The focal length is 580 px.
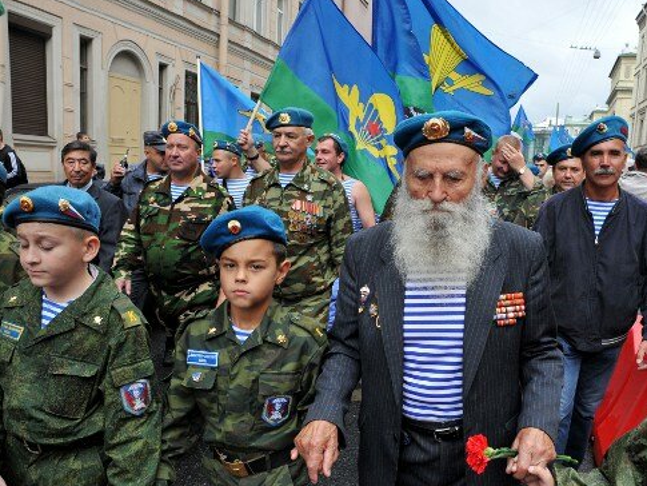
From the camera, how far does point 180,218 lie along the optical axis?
4.31 meters

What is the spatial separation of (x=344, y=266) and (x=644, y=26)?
5495cm

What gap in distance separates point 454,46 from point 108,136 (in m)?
10.2

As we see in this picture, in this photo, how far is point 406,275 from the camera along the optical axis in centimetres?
187

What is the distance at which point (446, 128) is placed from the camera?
188cm

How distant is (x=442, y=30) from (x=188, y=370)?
178 inches

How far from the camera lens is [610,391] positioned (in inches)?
161

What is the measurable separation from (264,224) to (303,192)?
1.88 meters

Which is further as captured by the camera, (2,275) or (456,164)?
(2,275)

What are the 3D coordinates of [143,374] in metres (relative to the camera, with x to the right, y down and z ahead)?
(-0.64, 0.47, 2.10)

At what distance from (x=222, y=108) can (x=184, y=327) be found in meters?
5.47

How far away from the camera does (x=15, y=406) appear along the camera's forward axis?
2091mm

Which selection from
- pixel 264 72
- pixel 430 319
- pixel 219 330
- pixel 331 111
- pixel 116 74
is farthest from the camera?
pixel 264 72

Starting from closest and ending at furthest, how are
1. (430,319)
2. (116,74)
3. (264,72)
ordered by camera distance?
(430,319) → (116,74) → (264,72)

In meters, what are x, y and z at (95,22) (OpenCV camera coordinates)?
(-4.74, -4.62, 12.91)

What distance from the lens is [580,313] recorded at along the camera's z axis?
291cm

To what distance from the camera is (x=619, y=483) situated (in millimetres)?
1439

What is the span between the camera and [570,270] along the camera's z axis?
296 centimetres

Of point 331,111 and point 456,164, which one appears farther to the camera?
point 331,111

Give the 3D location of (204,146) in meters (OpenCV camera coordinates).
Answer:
(-1.37, -1.12, 6.99)

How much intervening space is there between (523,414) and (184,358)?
1.27 m

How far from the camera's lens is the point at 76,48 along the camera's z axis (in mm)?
12463

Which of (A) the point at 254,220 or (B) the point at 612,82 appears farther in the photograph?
(B) the point at 612,82
